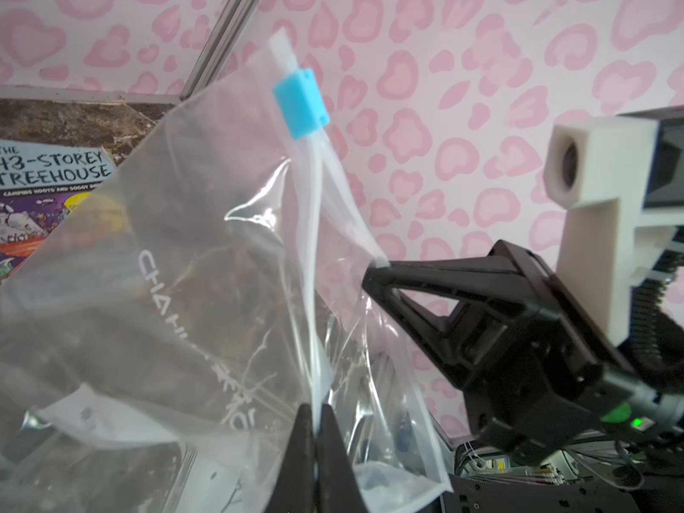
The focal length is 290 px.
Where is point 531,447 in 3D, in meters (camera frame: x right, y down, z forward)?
(0.086, 0.082, 0.141)

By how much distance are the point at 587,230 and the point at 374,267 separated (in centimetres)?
10.0

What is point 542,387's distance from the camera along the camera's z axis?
0.443ft

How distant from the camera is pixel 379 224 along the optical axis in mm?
626

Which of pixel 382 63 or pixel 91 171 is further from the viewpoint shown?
pixel 382 63

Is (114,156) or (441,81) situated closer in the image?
(114,156)

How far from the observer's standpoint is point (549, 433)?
5.36 inches

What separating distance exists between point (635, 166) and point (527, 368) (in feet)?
0.290

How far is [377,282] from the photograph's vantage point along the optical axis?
172 mm

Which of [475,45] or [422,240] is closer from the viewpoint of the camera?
[475,45]

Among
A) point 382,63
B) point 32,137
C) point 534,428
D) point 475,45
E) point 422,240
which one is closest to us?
point 534,428

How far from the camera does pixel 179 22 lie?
47.4 centimetres

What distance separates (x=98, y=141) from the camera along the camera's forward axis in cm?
39.9

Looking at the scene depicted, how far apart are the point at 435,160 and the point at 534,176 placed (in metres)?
0.158

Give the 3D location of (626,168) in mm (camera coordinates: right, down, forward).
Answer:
(107, -31, 121)

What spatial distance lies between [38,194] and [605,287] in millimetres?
490

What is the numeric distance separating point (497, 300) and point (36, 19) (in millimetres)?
579

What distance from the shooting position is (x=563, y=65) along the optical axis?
1.484ft

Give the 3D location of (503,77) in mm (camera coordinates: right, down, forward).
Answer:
(248, -261, 476)

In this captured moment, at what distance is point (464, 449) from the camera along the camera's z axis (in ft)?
2.386

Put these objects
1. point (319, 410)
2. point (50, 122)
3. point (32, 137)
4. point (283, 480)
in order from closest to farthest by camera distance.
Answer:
point (283, 480) → point (319, 410) → point (32, 137) → point (50, 122)

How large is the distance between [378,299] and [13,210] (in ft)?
1.269

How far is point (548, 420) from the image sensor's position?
134 millimetres
